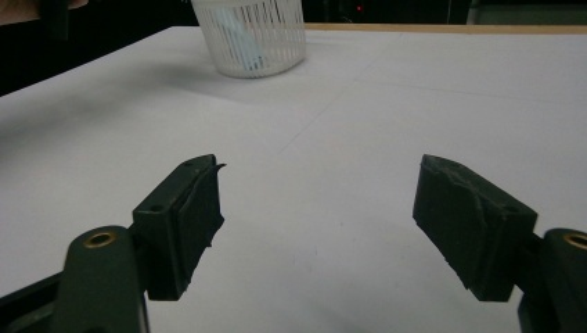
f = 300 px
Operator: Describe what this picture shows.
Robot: Two black gripper fingers are held apart over a white surface, with a white slotted plastic basket holding something light blue near the far edge.
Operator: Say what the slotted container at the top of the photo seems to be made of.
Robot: White translucent plastic
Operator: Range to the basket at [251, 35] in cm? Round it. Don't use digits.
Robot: thirty-three centimetres
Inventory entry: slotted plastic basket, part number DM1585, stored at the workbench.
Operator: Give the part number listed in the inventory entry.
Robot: The part number listed is DM1585.
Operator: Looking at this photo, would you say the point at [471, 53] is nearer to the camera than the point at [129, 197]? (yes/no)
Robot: no
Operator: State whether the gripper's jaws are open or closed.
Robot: The gripper's jaws are open.
